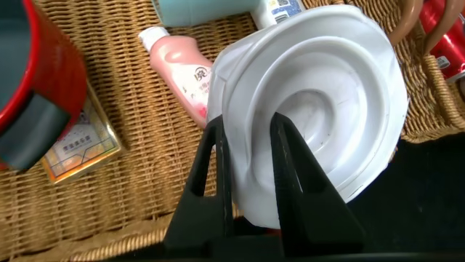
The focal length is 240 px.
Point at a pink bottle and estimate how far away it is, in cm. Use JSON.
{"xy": [178, 69], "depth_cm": 21.6}
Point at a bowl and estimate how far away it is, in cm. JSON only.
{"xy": [328, 109], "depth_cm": 13.4}
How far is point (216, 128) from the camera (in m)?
0.114
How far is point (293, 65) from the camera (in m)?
0.115
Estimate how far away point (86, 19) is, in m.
0.241
